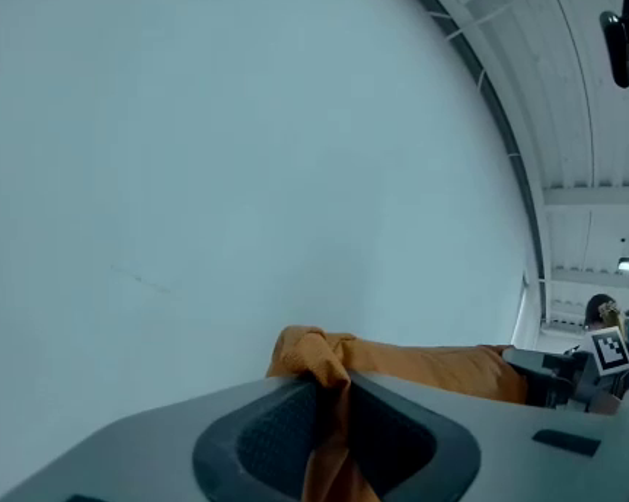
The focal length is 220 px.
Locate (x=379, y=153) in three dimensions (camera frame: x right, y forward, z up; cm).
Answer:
(17.3, 55.7, 26.7)

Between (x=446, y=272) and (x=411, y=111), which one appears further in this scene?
(x=446, y=272)

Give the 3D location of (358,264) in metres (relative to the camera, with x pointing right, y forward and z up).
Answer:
(0.106, 0.516, -0.031)

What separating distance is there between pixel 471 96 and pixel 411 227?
3.589 feet

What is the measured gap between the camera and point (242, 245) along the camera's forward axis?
1.258ft

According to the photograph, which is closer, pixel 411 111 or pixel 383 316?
pixel 383 316

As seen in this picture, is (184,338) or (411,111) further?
(411,111)

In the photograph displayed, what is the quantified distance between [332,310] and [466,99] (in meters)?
1.329

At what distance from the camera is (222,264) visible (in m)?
0.365

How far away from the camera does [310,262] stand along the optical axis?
45.2cm

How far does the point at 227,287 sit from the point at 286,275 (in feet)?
0.367

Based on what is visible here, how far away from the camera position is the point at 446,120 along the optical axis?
77.3cm

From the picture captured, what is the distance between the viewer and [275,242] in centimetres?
41.5

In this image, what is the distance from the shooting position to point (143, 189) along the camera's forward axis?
300mm

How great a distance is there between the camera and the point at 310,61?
450 millimetres

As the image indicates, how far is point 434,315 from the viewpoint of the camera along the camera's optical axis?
698 mm

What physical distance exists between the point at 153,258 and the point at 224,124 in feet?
0.865
